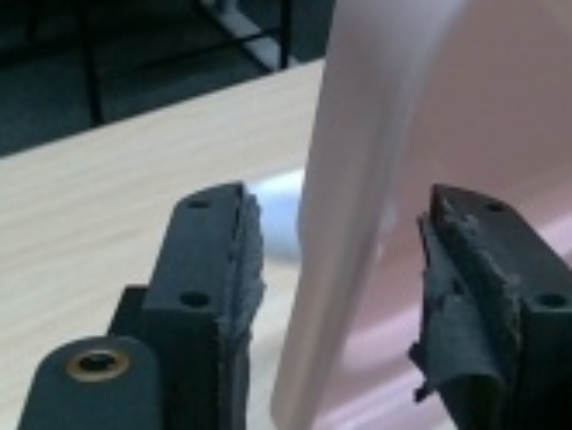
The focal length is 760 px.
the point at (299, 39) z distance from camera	1.943 m
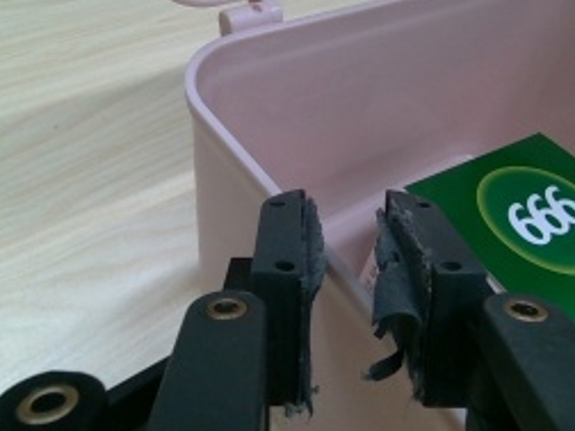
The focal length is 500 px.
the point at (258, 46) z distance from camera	0.158 m
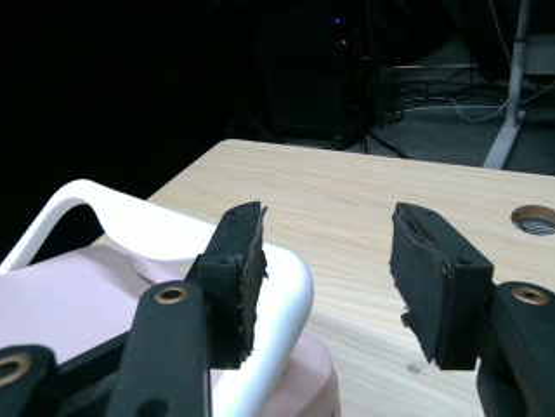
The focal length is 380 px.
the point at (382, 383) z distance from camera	0.303 m
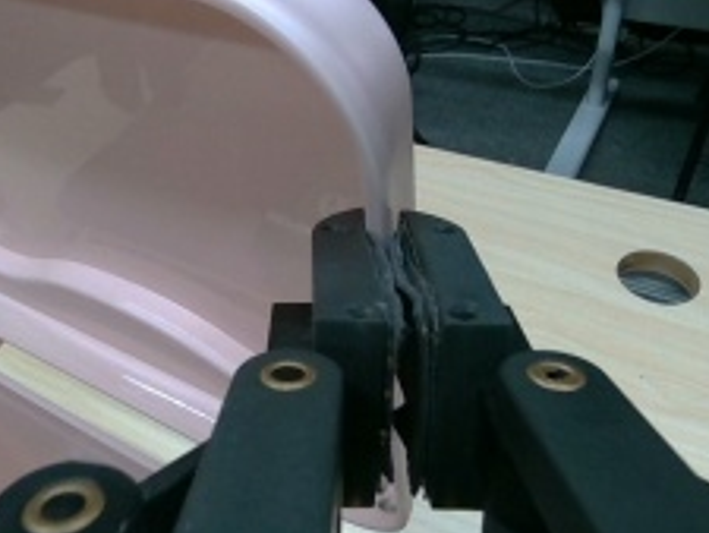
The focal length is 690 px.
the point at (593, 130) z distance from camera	1.644 m
